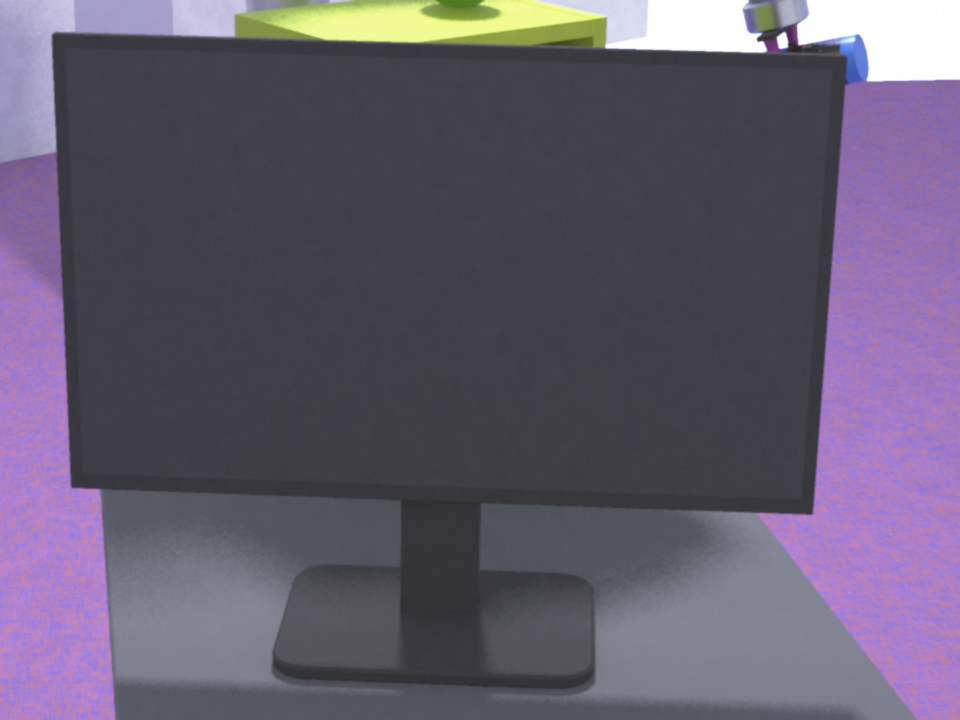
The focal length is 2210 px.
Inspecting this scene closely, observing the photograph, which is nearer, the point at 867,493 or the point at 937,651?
the point at 937,651

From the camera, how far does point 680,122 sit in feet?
4.706

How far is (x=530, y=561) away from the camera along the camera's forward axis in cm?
168.0

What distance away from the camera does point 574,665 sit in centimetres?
149.5

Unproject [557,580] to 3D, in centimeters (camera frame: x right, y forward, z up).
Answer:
(5.7, 162.5, -16.2)

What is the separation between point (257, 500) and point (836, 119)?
0.604 meters

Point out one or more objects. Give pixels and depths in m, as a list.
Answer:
- monitor (445, 305): 1.482 m

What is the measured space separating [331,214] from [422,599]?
290 mm

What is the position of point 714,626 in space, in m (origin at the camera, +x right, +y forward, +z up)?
(0.168, 1.580, -0.191)

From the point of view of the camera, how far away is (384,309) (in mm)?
1485

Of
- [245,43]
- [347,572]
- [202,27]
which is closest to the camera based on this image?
[245,43]

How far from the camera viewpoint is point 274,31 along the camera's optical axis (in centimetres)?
186.6

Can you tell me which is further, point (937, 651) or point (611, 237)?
point (937, 651)

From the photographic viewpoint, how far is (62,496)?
3.611 metres

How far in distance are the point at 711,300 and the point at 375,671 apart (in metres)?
0.335

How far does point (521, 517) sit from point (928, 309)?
3.059 m

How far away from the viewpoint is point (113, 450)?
152.7 centimetres

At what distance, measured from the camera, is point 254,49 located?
56.37 inches
